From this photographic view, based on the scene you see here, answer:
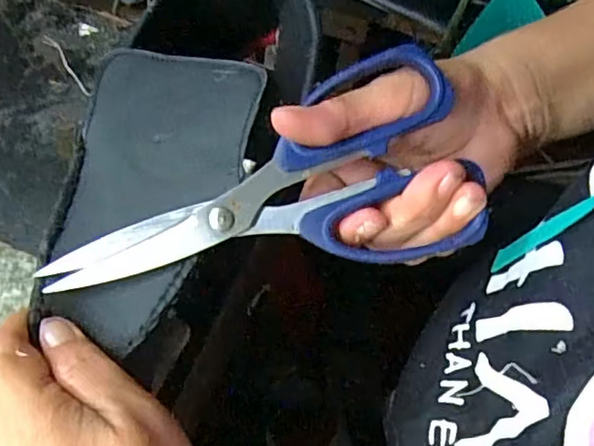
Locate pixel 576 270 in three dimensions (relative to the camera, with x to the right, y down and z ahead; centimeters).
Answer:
(10.9, 1.9, 22.8)

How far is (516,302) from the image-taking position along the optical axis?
255mm

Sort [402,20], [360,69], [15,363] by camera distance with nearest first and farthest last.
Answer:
[15,363] < [360,69] < [402,20]

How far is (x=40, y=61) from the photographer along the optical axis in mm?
402

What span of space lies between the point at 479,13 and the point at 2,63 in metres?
0.46

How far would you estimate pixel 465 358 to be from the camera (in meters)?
0.29

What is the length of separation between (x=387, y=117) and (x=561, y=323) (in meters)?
0.11

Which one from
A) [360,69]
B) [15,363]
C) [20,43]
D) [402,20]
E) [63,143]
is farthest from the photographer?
[402,20]

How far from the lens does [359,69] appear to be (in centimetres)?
24.4

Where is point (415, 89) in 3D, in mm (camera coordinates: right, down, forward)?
(50, -57, 248)

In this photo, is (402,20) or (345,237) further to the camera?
(402,20)

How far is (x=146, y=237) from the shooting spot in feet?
0.82

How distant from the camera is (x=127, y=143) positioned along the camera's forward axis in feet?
0.92

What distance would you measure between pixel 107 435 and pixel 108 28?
1.013 ft

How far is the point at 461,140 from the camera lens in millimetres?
269

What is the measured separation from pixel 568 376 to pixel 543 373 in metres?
0.01

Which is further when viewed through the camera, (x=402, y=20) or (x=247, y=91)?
(x=402, y=20)

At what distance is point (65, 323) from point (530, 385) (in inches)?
7.56

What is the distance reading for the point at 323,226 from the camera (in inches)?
9.55

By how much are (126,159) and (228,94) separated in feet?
0.19

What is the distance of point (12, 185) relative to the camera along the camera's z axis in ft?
1.17

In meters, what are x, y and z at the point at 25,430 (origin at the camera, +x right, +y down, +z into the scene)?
(-0.096, 0.073, 0.204)

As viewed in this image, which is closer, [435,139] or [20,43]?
[435,139]
